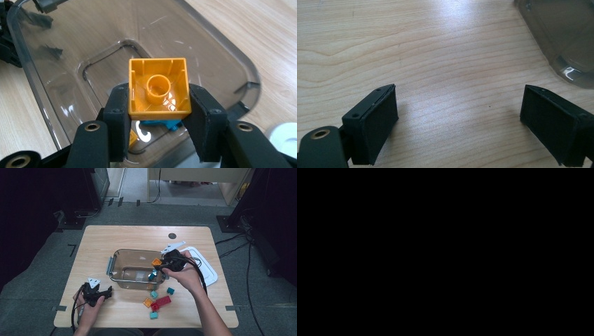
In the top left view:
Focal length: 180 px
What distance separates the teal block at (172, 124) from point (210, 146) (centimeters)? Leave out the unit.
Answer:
16.6
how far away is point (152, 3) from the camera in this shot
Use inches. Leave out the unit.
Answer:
8.7
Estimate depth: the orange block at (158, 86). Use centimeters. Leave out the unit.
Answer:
10.6
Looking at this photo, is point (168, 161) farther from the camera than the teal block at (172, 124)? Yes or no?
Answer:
no
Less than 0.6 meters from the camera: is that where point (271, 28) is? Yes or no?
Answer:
yes
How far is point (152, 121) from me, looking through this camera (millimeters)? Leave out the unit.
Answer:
256
